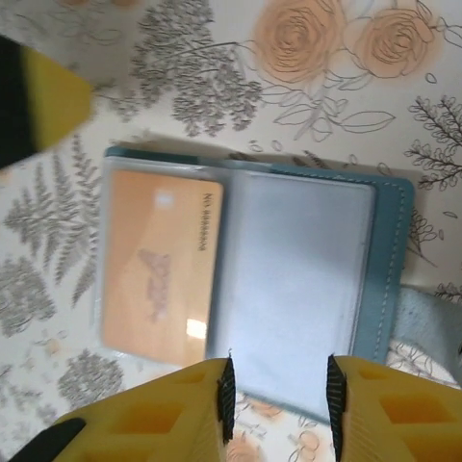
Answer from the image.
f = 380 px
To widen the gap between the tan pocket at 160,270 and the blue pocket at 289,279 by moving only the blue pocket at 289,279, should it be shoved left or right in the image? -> right
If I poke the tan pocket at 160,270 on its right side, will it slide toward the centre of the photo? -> no
